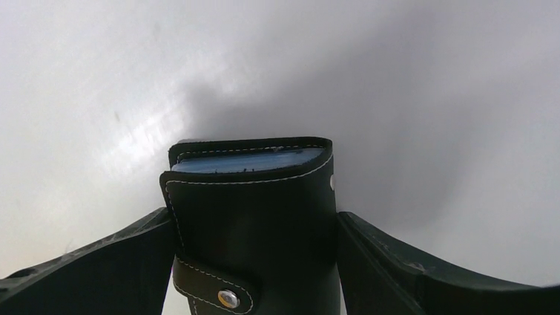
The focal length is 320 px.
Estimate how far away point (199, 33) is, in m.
0.13
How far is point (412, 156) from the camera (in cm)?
14.4
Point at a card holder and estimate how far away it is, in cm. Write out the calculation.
Pixel: (257, 276)
Endpoints: (175, 253), (336, 245)
Apparent span = sqrt((336 - 175)^2 + (253 - 245)^2) = 161 px
Actual span ≈ 6.8 cm
Distance from the camera = focal length * actual span / apparent span = 320 * 6.8 / 161 = 13.5 cm
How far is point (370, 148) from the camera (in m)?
0.14
